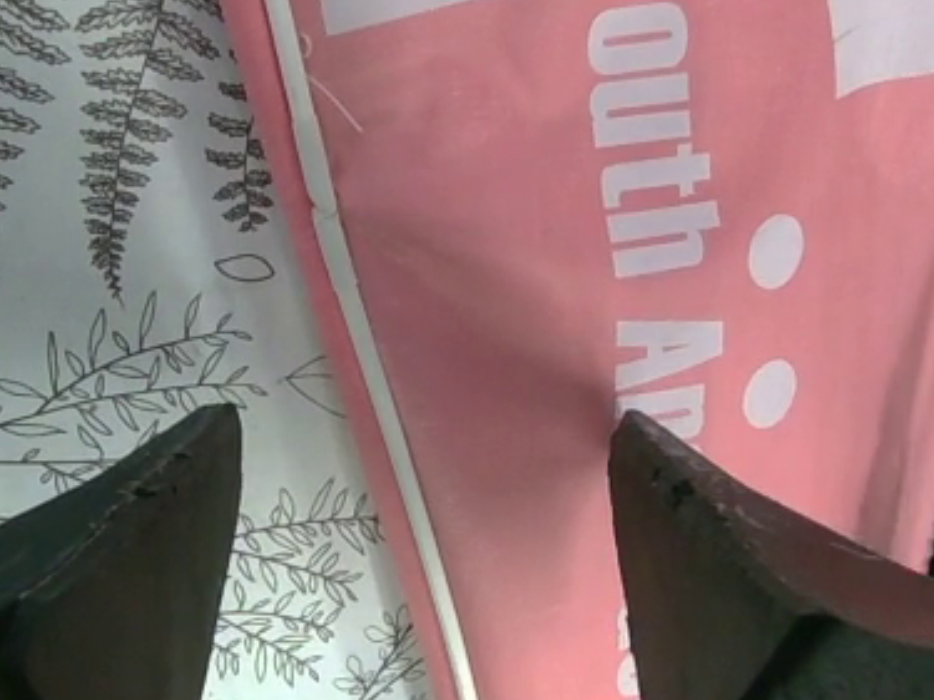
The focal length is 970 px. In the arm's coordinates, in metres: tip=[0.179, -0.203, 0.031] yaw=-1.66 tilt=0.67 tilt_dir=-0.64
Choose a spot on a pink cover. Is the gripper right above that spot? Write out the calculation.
Pink cover: pixel (681, 33)
Going straight down, the gripper lands at: (417, 429)
Error right in the picture ≈ 0.038 m
Error up in the picture ≈ 0.060 m
Picture right, in the arm's axes = (cos(yaw), sin(yaw)) = (cos(-1.66), sin(-1.66)) = (-0.089, -0.996)
Picture up, in the arm's axes = (-sin(yaw), cos(yaw)) = (0.996, -0.089)
Move = error right × picture right + error up × picture up = 0.038 × (-0.089, -0.996) + 0.060 × (0.996, -0.089) = (0.056, -0.043) m
New position = tip + move = (0.179, -0.203) + (0.056, -0.043) = (0.235, -0.246) m
Length of the move = √(0.056² + (-0.043)²) = 0.071 m
Lined up (within 0.02 m)? 0.071 ≥ 0.02, so no
